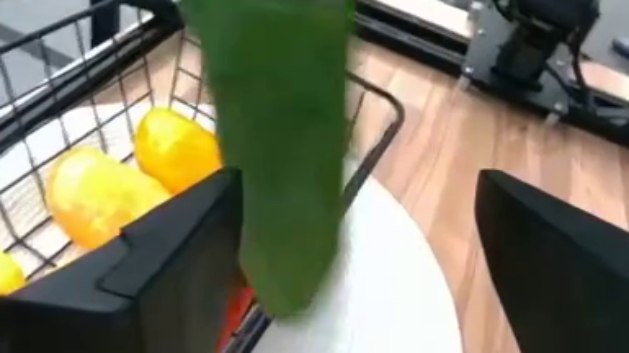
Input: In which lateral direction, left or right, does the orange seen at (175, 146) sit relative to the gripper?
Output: left
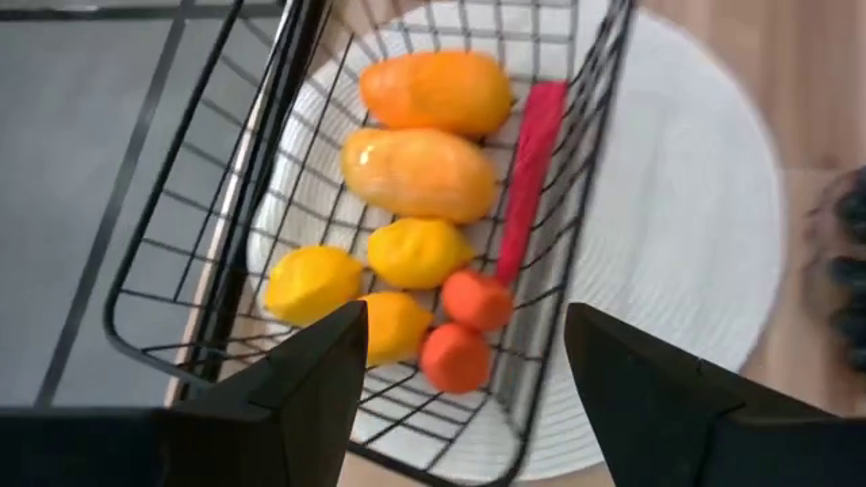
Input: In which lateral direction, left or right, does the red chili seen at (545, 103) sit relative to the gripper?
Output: right
